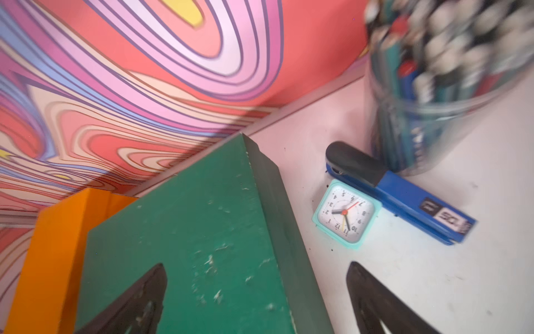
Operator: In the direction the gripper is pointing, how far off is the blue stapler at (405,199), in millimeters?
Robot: The remaining forward travel before the fingers are even with the blue stapler at (405,199) is 94 mm.
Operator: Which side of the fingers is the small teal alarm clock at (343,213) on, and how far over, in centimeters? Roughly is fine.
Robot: Centering the tool tip on the small teal alarm clock at (343,213) calls for a sideways translation of 10 cm right.
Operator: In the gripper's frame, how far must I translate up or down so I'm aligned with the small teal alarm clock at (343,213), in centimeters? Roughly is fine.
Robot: The gripper's vertical error to the small teal alarm clock at (343,213), expressed in its own frame, is 6 cm down.
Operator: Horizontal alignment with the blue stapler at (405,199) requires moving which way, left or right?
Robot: To bring the tool in line with the blue stapler at (405,199), nudge it right.
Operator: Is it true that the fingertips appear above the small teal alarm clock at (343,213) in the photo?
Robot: No.
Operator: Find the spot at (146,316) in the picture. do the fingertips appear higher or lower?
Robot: In the picture, the fingertips appear higher than the spot at (146,316).
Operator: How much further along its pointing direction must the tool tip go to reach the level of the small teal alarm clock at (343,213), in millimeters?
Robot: The small teal alarm clock at (343,213) lies ahead of the gripper tips, along the gripper axis, by 116 mm.
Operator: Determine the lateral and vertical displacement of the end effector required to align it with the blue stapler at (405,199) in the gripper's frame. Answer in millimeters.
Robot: To center the blue stapler at (405,199) on the tool axis, the gripper moves 147 mm right and 24 mm down.
